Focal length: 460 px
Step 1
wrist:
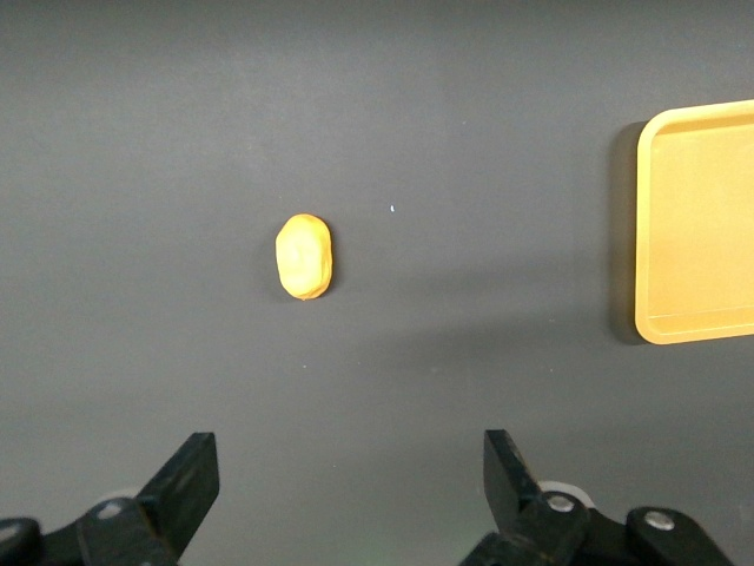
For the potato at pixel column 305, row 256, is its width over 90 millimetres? No.
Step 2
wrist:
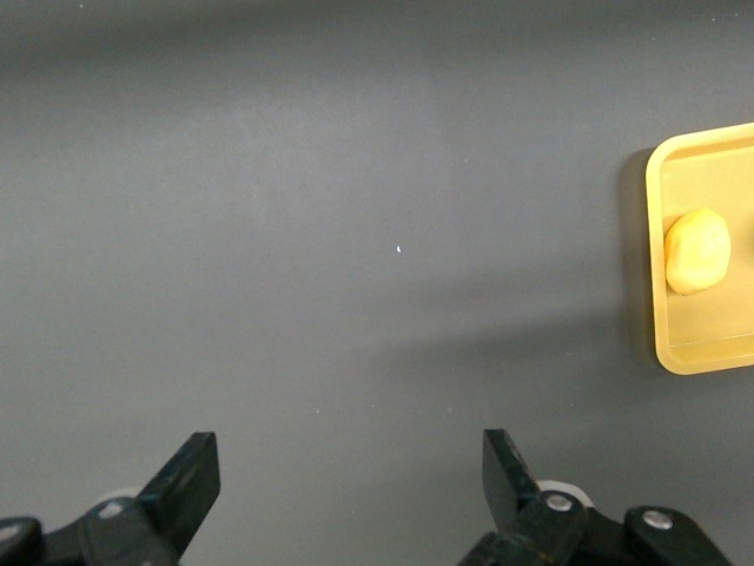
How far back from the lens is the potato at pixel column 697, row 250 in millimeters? 467 millimetres.
